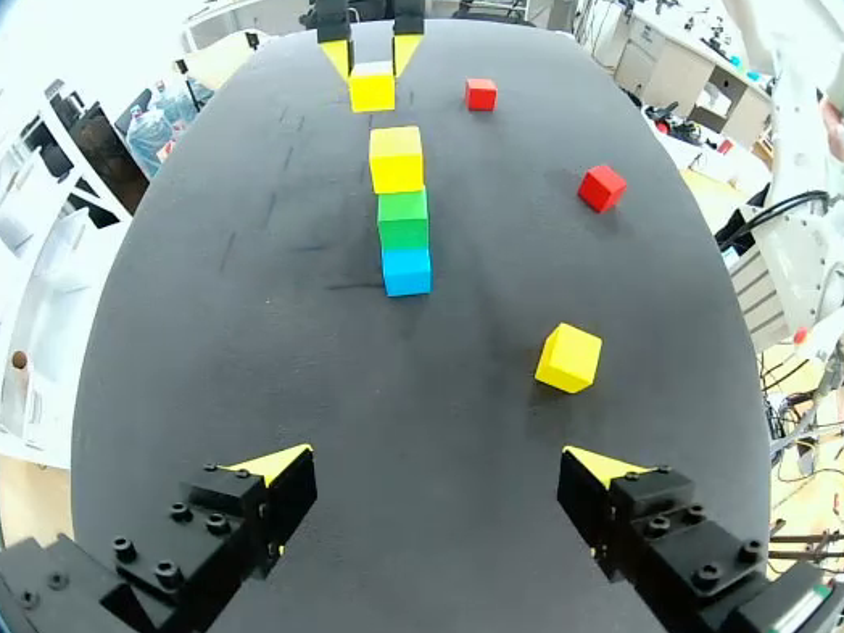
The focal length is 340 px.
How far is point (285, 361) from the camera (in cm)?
21.8
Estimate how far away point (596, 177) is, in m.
0.255
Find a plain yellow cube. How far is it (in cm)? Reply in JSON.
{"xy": [372, 79], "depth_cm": 18.4}
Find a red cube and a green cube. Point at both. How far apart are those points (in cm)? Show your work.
Red cube: at (601, 190), depth ≈ 25.8 cm
Green cube: at (400, 211), depth ≈ 19.2 cm
Difference in the image plane ≈ 17.6 cm
Depth difference = 25.8 − 19.2 = 6.6 cm
Straight-line distance = √(difference in the image plane² + depth difference²) = √(17.6² + 6.6²) = 18.8 cm
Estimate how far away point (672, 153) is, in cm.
138.4
